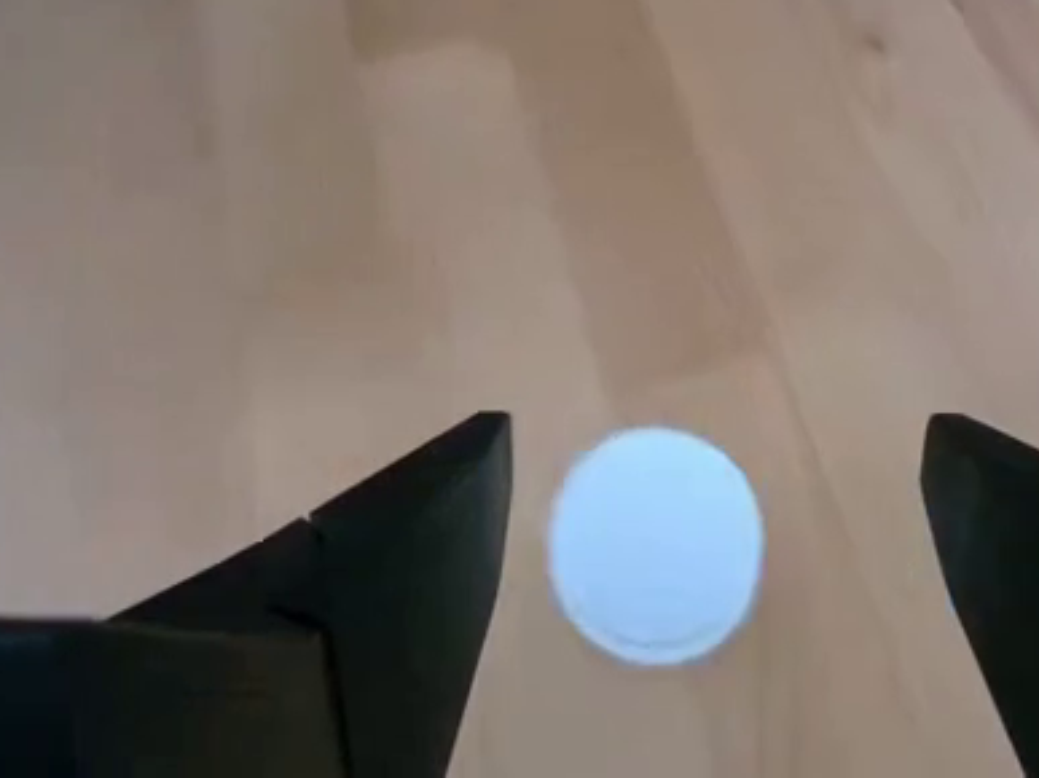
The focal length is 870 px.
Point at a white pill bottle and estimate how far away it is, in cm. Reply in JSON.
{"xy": [659, 543], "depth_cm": 14.7}
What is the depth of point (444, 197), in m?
0.257
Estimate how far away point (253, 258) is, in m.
0.251
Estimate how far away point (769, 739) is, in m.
0.194
